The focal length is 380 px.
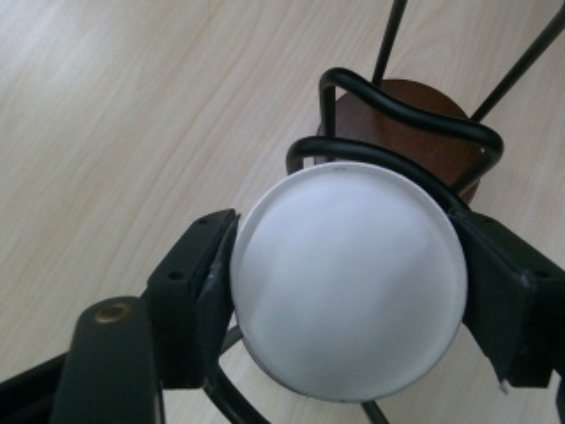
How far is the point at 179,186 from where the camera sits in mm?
259

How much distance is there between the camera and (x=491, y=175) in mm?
242

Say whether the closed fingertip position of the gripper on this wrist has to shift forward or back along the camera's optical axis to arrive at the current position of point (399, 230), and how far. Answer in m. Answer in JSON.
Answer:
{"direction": "back", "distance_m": 0.031}

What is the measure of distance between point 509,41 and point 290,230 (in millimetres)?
275

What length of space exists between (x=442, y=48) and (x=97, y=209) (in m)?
0.26

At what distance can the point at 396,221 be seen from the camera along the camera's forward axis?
0.269 ft

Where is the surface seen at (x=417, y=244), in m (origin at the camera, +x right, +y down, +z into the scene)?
(0.029, 0.007, 0.081)

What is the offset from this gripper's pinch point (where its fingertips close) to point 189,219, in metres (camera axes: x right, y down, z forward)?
(-0.076, -0.002, 0.140)

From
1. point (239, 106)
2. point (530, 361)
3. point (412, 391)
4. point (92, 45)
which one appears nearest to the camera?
point (530, 361)

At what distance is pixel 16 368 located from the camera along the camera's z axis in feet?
0.78

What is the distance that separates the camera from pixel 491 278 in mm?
76

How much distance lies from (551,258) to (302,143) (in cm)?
19.6

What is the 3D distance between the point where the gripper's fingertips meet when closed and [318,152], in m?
0.03

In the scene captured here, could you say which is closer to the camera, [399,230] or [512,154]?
[399,230]

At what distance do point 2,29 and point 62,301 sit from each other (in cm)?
21.6

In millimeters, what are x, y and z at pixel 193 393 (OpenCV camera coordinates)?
(-52, 105, 226)

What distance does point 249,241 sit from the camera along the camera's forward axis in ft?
0.28

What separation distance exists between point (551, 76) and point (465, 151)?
9.4cm

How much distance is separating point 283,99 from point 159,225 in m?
0.12

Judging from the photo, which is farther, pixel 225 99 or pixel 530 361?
pixel 225 99

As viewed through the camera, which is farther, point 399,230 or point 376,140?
point 376,140

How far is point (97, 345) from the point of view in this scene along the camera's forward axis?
6.0cm

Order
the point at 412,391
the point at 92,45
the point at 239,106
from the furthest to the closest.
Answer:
the point at 92,45
the point at 239,106
the point at 412,391

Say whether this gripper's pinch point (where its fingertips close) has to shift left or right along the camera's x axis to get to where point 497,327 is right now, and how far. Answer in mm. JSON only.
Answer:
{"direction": "right", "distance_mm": 26}

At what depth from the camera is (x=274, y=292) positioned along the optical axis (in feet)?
0.27

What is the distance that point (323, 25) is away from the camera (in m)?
0.28

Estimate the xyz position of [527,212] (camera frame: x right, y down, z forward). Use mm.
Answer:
(156, 1, 234)
